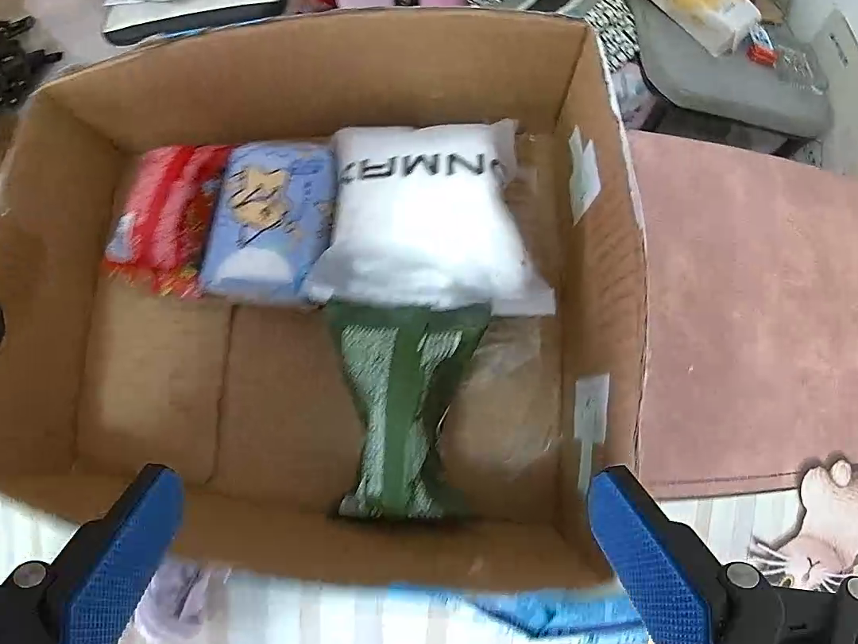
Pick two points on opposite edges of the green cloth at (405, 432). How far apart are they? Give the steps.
Physical size ~ 9.3 cm
Opposite edges: (403, 521), (408, 306)
Size in the image = sqrt((408 - 403)**2 + (521 - 306)**2) = 215 px
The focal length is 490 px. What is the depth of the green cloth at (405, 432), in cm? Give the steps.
Depth = focal length * physical size / size in the image = 490 * 9.3 / 215 = 21.2 cm
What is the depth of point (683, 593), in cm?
6.1
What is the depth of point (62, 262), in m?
0.265
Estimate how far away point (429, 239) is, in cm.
20.3
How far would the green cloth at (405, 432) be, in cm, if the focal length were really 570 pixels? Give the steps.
Depth = focal length * physical size / size in the image = 570 * 9.3 / 215 = 24.7 cm
